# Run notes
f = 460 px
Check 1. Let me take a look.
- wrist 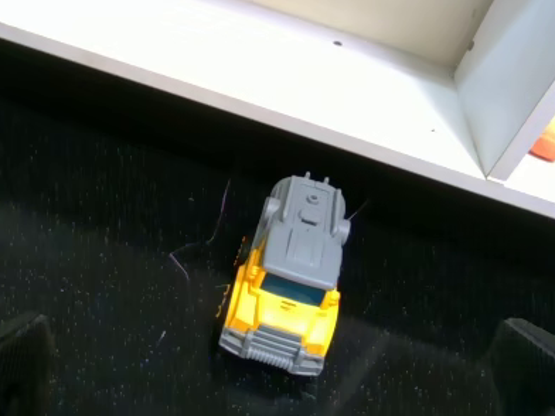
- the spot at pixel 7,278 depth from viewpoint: 25.5 centimetres
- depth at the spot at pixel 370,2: 42.7 centimetres
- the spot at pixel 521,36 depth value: 32.5 centimetres
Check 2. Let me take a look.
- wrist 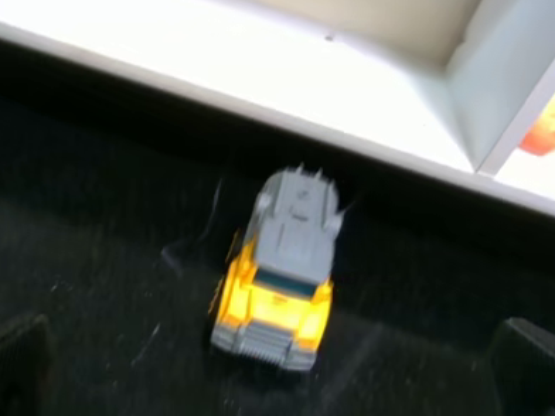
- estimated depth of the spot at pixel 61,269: 26.9 centimetres
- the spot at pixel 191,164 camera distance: 38.2 centimetres
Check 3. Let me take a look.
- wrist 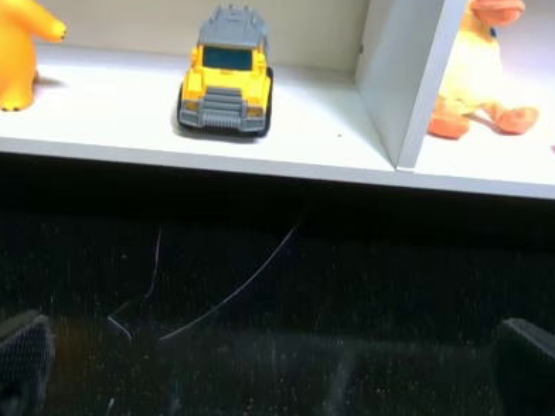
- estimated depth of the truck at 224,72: 29.5 centimetres
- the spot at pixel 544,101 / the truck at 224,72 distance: 30.6 centimetres
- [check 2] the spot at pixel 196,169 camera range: 38.0 centimetres
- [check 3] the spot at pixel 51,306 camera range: 29.2 centimetres
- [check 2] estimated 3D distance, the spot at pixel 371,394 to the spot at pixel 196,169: 21.7 centimetres
